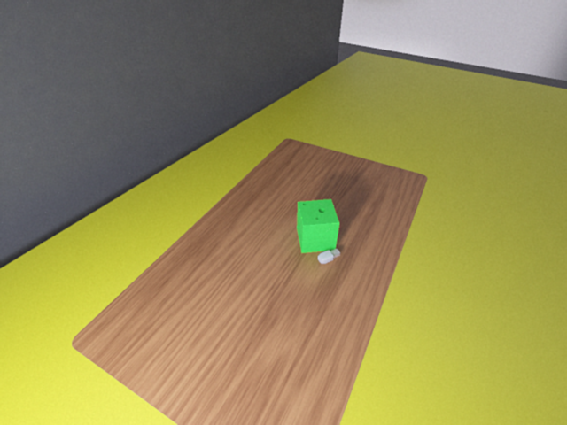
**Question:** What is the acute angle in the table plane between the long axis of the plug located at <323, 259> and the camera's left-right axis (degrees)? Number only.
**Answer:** 27

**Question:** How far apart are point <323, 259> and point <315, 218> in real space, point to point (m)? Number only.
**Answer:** 0.072

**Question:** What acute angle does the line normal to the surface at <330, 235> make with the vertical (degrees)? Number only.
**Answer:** 90

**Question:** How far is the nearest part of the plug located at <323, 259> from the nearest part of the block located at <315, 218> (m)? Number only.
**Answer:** 0.005

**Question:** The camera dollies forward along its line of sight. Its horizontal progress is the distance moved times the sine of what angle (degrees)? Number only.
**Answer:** 47

